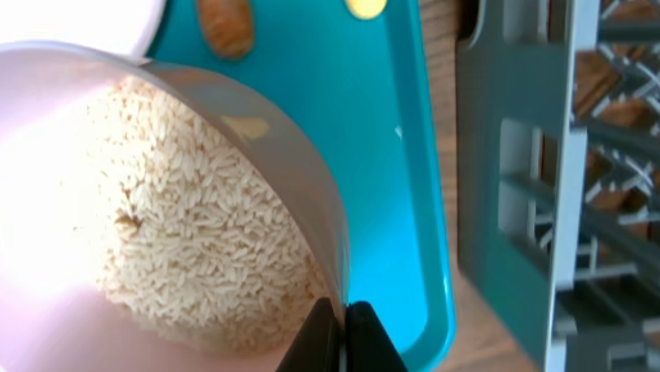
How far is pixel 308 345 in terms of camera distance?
0.071m

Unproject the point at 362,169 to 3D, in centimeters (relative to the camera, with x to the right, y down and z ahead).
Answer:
(2.0, -1.0, 25.7)

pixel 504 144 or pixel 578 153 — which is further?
pixel 504 144

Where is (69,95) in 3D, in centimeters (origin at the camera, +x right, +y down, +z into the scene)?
(-7.7, -2.7, 12.3)

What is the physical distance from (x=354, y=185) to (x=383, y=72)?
7.0 cm

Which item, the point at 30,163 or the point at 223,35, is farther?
the point at 223,35

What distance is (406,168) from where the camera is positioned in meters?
0.257

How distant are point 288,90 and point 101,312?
145 mm

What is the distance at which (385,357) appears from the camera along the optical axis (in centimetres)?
6.7

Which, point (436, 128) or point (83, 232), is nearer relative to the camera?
point (83, 232)

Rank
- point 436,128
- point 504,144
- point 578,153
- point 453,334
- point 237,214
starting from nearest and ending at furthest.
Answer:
point 237,214 → point 578,153 → point 504,144 → point 436,128 → point 453,334

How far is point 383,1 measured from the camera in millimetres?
219

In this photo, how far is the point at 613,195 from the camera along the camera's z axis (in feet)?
0.857

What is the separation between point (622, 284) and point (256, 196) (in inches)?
10.64

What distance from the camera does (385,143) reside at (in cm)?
25.1

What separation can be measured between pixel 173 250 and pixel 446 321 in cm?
20.5

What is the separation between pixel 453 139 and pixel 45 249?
211 millimetres

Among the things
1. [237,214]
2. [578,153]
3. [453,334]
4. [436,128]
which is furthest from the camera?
[453,334]

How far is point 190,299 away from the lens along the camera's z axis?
144 mm

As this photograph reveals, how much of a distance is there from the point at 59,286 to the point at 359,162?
0.535 ft

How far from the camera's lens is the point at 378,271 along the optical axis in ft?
0.926

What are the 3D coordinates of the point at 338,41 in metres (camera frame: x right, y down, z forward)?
(0.005, -0.080, 0.230)

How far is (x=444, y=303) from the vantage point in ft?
0.910
